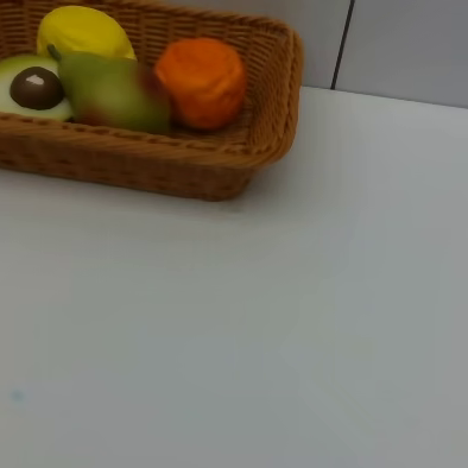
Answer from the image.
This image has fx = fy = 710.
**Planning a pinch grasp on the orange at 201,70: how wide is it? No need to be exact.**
The orange at 201,70: about 6 cm.

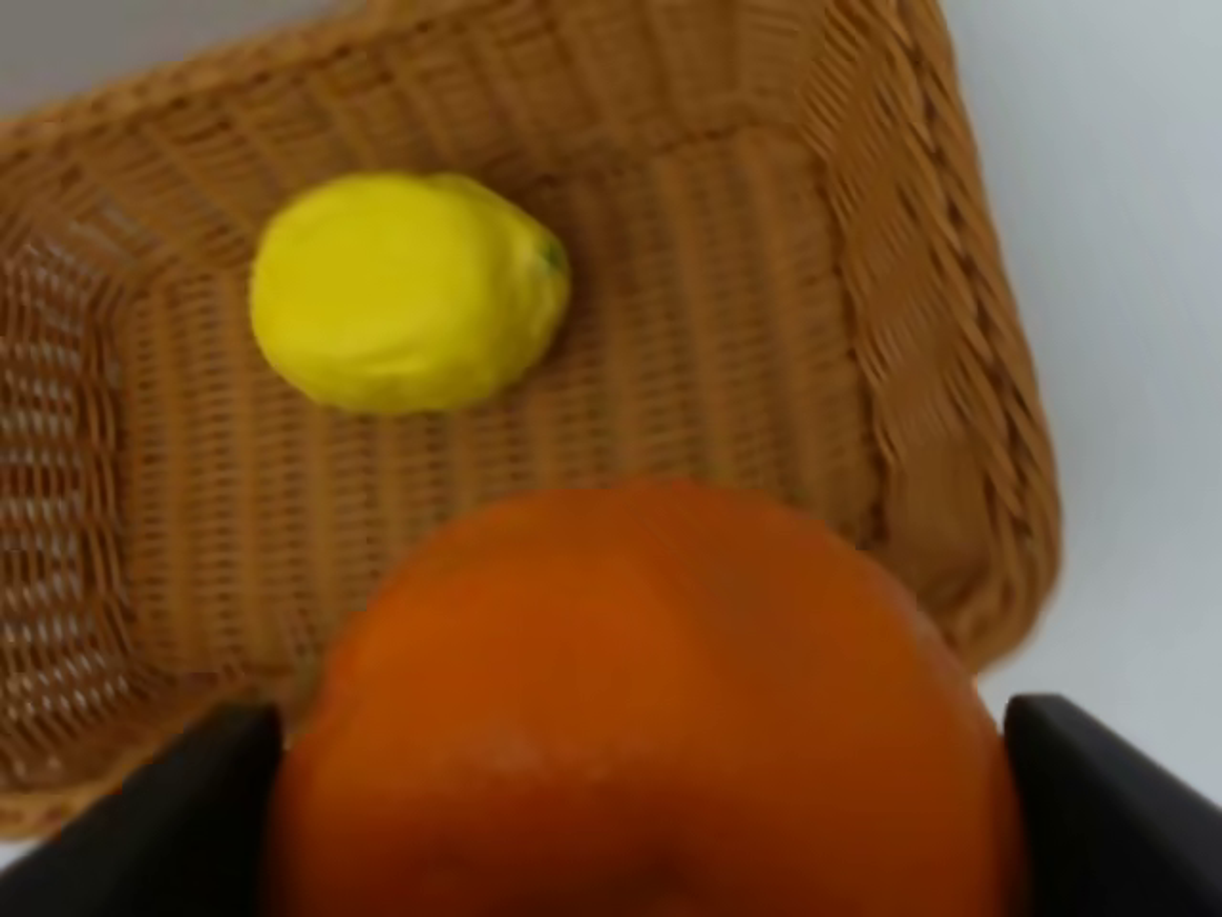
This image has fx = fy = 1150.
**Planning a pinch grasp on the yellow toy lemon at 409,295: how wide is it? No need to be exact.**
The yellow toy lemon at 409,295: about 8 cm.

